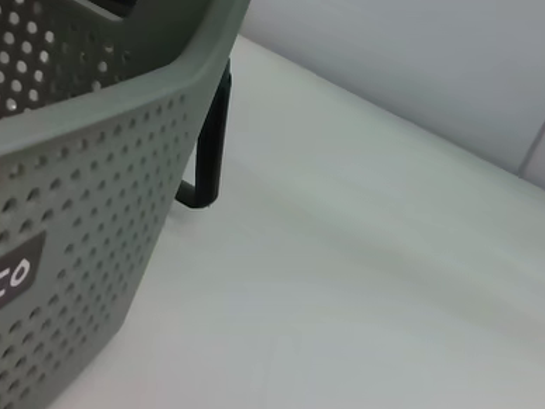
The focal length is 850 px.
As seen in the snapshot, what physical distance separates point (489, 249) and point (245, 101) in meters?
0.254

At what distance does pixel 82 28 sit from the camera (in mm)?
405

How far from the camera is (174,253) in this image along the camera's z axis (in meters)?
0.498

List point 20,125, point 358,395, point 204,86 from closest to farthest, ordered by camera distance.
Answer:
point 20,125
point 204,86
point 358,395

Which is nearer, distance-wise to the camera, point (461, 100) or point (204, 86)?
point (204, 86)

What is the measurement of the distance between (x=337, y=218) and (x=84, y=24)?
276 mm

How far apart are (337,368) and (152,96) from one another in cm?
24.1

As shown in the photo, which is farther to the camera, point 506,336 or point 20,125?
point 506,336

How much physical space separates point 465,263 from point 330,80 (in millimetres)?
365

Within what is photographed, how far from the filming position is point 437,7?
0.880 metres

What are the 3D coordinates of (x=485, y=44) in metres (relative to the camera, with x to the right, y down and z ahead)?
(0.217, -0.163, 0.871)

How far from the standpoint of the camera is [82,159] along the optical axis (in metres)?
0.255

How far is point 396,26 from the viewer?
2.958ft

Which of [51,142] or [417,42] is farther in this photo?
[417,42]

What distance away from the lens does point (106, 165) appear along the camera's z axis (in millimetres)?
274

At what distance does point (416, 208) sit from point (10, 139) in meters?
0.534

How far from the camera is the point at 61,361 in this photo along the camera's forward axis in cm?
32.5

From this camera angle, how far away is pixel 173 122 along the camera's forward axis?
1.049 ft

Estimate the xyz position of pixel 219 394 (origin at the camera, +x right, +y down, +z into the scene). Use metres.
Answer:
(-0.025, 0.090, 0.403)

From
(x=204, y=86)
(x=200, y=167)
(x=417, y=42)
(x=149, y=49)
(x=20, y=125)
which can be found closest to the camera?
(x=20, y=125)

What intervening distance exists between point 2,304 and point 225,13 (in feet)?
0.398

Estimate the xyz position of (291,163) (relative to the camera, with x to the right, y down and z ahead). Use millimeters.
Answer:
(15, -33, 686)

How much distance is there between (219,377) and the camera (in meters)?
0.414
